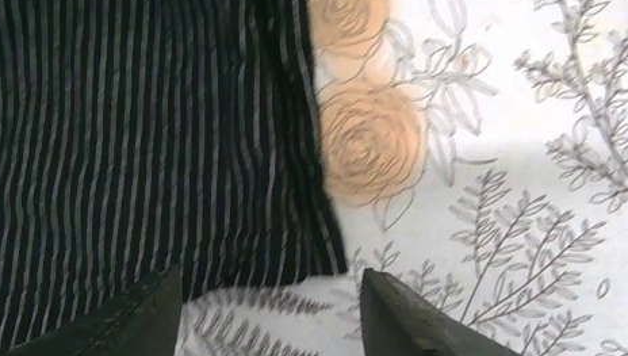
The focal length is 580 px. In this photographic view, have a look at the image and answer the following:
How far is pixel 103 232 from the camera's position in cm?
20.1

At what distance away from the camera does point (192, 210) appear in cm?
19.6

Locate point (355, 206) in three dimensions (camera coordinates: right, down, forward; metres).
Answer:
(0.013, 0.009, 0.190)

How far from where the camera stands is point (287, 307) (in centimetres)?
19.8

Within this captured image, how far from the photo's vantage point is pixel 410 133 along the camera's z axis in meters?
0.185

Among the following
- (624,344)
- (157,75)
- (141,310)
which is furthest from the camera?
(157,75)

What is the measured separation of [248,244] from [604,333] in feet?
0.367

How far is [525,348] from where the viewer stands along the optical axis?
181mm

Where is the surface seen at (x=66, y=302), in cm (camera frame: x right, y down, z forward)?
(-8.9, 4.5, 20.1)

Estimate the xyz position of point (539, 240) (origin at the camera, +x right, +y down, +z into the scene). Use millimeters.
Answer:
(67, 19, 178)

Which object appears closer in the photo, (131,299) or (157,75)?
(131,299)

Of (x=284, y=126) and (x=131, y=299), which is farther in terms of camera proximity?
(x=284, y=126)

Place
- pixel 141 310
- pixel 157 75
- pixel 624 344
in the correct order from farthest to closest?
pixel 157 75 > pixel 624 344 > pixel 141 310

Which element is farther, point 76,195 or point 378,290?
point 76,195

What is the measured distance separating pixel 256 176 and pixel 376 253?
0.046 meters

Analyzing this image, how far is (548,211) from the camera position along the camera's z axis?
17.7 cm

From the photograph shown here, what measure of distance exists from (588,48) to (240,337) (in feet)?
0.468

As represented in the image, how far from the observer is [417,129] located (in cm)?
18.5

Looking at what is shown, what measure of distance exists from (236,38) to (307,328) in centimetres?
9.8

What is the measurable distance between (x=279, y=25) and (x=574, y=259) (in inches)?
4.53

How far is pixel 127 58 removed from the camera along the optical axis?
0.200 m

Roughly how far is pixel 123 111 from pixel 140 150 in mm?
15

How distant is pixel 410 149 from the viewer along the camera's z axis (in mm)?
186
